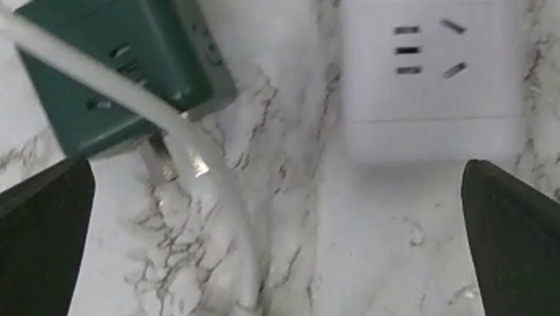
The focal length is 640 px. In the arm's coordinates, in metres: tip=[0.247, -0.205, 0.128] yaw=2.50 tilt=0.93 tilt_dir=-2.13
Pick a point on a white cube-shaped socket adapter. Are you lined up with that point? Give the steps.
White cube-shaped socket adapter: pixel (432, 52)
Spot straight below the gripper: (319, 155)
Gap right in the picture ≈ 0.041 m
Gap up in the picture ≈ 0.034 m
Picture right, in the arm's axes = (cos(yaw), sin(yaw)) = (cos(2.50), sin(2.50)) = (-0.801, 0.598)
Picture up, in the arm's axes = (-sin(yaw), cos(yaw)) = (-0.598, -0.801)
Move = gap right × picture right + gap up × picture up = 0.041 × (-0.801, 0.598) + 0.034 × (-0.598, -0.801) = (-0.053, -0.003) m
New position = tip + move = (0.247, -0.205) + (-0.053, -0.003) = (0.194, -0.208) m
Length of the move = √((-0.053)² + (-0.003)²) = 0.053 m
Lined up (within 0.02 m)? 0.053 ≥ 0.02, so no
